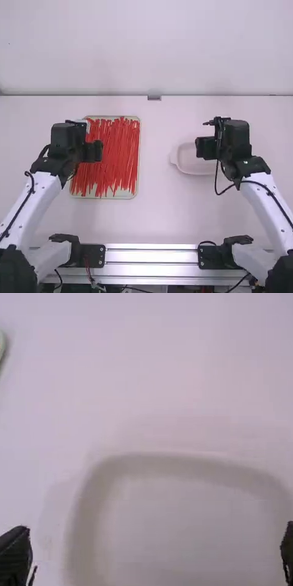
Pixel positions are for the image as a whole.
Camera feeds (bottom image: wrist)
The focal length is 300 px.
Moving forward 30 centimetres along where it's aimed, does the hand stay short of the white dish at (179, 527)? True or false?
false
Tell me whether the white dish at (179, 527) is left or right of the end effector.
right
